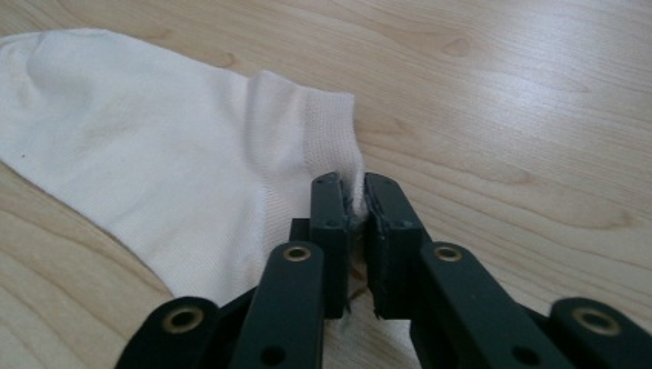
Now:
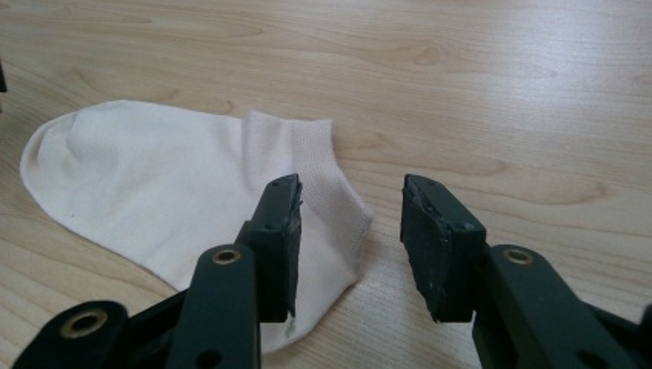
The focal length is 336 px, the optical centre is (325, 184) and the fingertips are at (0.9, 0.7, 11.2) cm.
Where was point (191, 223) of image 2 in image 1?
[175, 189]
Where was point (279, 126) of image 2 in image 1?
[292, 93]
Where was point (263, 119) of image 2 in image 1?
[275, 81]
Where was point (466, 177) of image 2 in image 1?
[488, 183]
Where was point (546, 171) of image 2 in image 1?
[573, 190]
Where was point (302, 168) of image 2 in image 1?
[315, 145]
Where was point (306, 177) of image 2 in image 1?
[319, 157]
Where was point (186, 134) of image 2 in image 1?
[179, 83]
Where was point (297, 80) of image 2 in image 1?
[312, 46]
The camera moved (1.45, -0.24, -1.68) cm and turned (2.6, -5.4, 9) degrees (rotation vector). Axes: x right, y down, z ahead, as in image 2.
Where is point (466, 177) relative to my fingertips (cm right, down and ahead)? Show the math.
In image 1: (488, 183)
Lens distortion: small
With the camera's turn undone = (488, 183) rotated by (-2.6, 5.4, -9) degrees = (528, 169)
Disparity in x = 528 − 466 = 62 px
Pixels from centre = 528 − 325 = 203 px
Depth = (focal length × move right − pixels from centre × move ahead) ÷ disparity = (336 × 1.45 − 203 × (-1.68)) ÷ 62 = (487.2 − (-341.04)) ÷ 62 = 828.24 ÷ 62 = 13.4 cm
Right of the camera = (x − centre x) × depth ÷ focal length = (466 − 325) × 13.4 ÷ 336 = 5.6 cm
Down from the camera = (y − centre y) × depth ÷ focal length = (177 − 184) × 13.4 ÷ 336 = -0.3 cm
From the fingertips = (right, down, depth) − fingertips = (5.6, -0.3, 13.4) − (0.9, 0.7, 11.2) = (4.7, -1.0, 2.2) cm
Between the fingers? no
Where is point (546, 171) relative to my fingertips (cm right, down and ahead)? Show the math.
In image 1: (573, 190)
Lens distortion: small
With the camera's turn undone = (573, 190) rotated by (-2.6, 5.4, -9) degrees = (624, 162)
Disparity in x = 624 − 546 = 78 px
Pixels from centre = 624 − 325 = 299 px
Depth = (focal length × move right − pixels from centre × move ahead) ÷ disparity = (336 × 1.45 − 299 × (-1.68)) ÷ 78 = (487.2 − (-502.32)) ÷ 78 = 989.52 ÷ 78 = 12.7 cm
Right of the camera = (x − centre x) × depth ÷ focal length = (546 − 325) × 12.7 ÷ 336 = 8.4 cm
Down from the camera = (y − centre y) × depth ÷ focal length = (171 − 184) × 12.7 ÷ 336 = -0.5 cm
From the fingertips = (right, down, depth) − fingertips = (8.4, -0.5, 12.7) − (0.9, 0.7, 11.2) = (7.5, -1.2, 1.5) cm
Between the fingers? no
